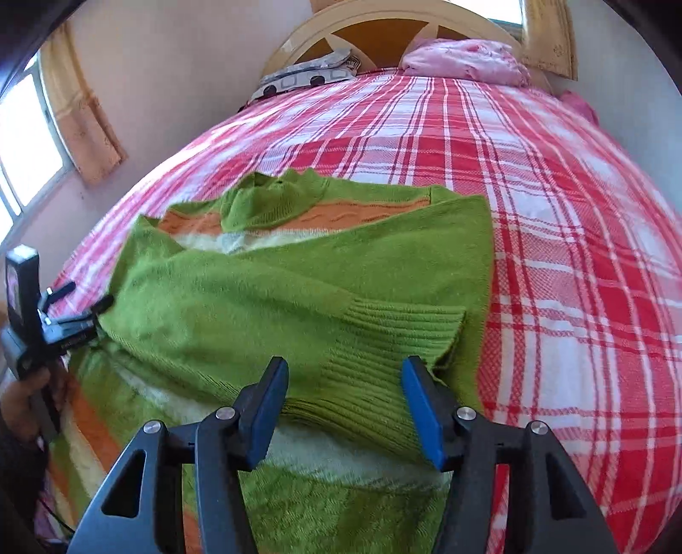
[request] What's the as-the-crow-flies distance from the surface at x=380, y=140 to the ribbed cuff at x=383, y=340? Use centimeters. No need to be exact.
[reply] 29 centimetres
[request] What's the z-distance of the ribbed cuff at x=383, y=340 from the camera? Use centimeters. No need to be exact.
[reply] 12 centimetres
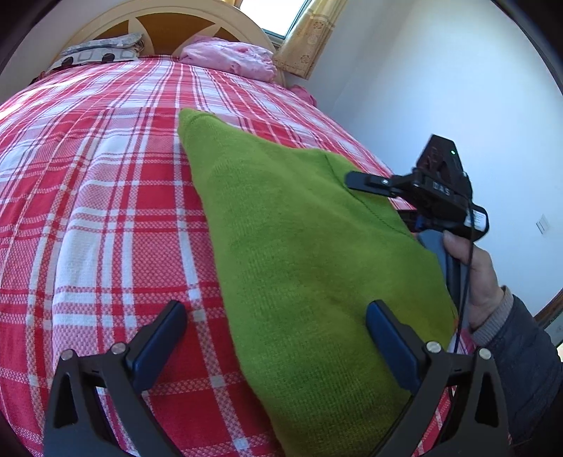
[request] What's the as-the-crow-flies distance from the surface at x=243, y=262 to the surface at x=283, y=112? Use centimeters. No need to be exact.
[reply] 55 centimetres
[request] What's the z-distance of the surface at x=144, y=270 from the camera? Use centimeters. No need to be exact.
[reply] 11 centimetres
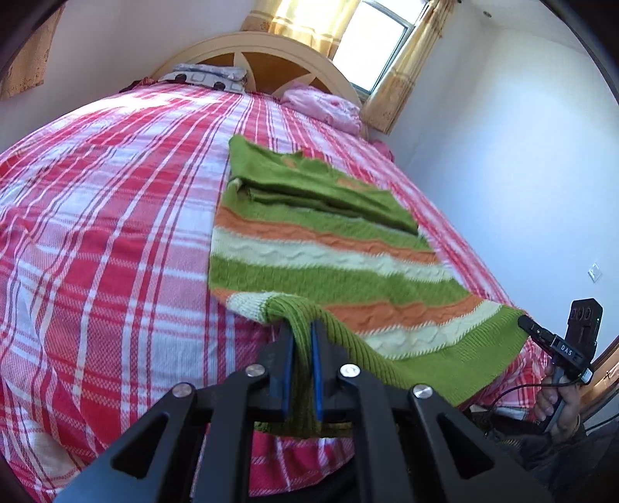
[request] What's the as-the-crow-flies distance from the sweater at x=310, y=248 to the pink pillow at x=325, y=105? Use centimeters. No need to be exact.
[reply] 147 centimetres
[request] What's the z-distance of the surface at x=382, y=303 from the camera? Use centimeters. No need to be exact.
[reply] 25 centimetres
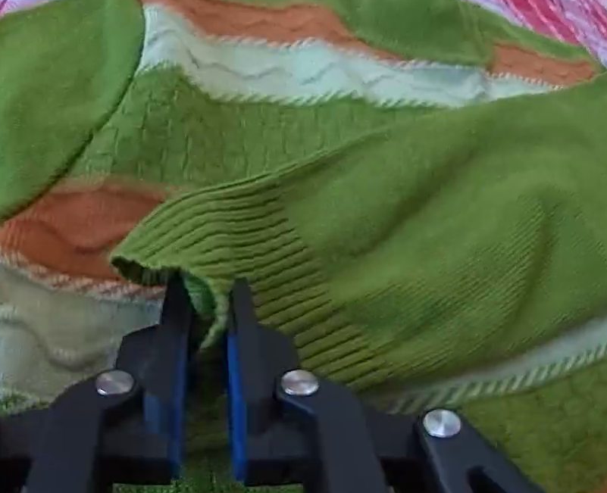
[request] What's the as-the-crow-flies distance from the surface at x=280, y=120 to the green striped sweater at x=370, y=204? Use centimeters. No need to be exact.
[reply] 5 centimetres
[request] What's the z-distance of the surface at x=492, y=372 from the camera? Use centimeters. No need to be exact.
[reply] 13 centimetres
